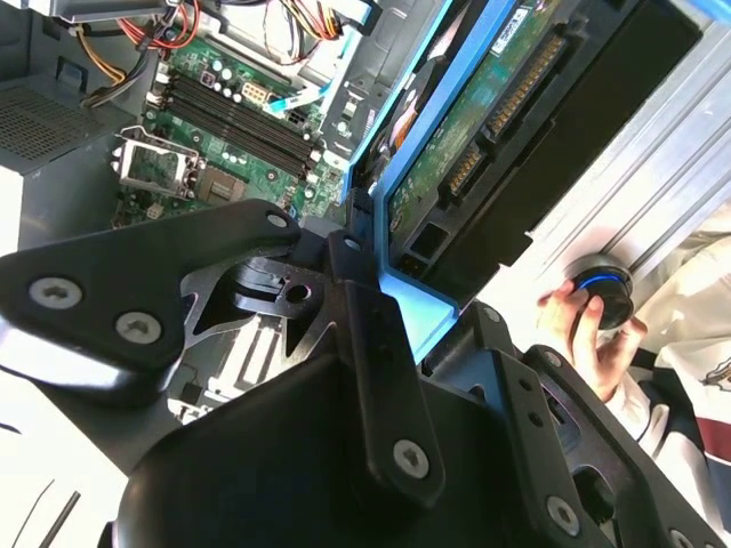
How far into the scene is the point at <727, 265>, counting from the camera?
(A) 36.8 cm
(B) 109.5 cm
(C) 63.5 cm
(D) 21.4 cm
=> (C)
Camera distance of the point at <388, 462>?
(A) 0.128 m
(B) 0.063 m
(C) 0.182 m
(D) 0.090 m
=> (B)
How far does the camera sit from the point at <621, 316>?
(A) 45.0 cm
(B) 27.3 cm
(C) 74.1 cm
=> (A)
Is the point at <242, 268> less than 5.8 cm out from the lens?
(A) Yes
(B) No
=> (B)
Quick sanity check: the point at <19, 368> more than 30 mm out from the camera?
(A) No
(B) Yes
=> (B)
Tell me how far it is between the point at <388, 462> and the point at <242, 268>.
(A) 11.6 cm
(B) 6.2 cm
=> (B)
